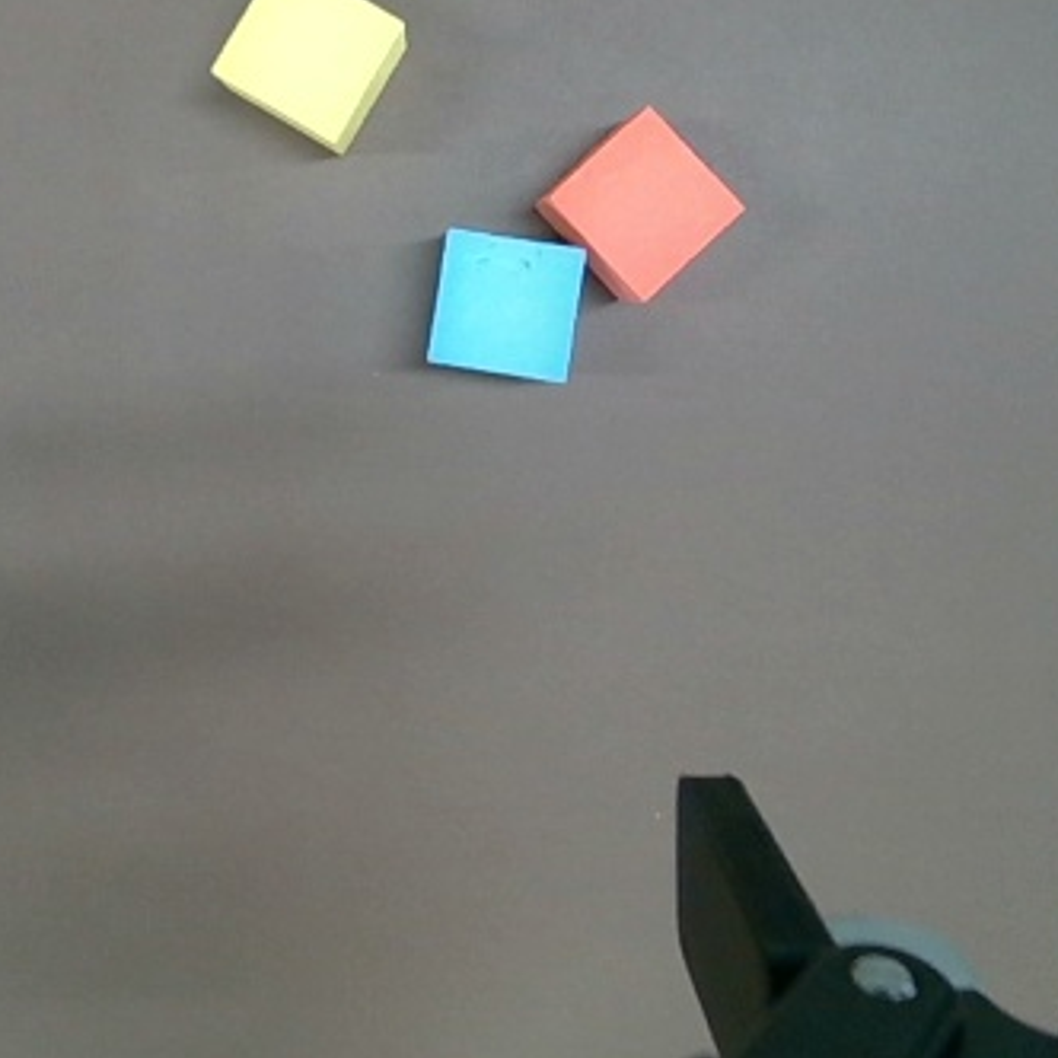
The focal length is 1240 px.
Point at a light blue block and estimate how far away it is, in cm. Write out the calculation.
Position in the image: (505, 317)
Edges: (436, 295), (575, 316)
Size in the image = √((575 - 436)² + (316 - 295)²) = 141 px
Real size ≈ 6.0 cm
Distance from the camera = focal length · real size / size in the image = 1240 · 6.0 / 141 = 52.8 cm
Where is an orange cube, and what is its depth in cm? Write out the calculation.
Position in the image: (648, 205)
Edges: (590, 254), (697, 153)
Size in the image = √((697 - 590)² + (254 - 153)²) = 147 px
Real size ≈ 6.2 cm
Distance from the camera = focal length · real size / size in the image = 1240 · 6.2 / 147 = 52.3 cm
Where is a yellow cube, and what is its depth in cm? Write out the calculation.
Position in the image: (313, 52)
Edges: (243, 12), (378, 91)
Size in the image = √((378 - 243)² + (91 - 12)²) = 156 px
Real size ≈ 6.6 cm
Distance from the camera = focal length · real size / size in the image = 1240 · 6.6 / 156 = 52.5 cm
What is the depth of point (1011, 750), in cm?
59.6
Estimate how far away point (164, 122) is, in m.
0.586
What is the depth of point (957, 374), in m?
0.586
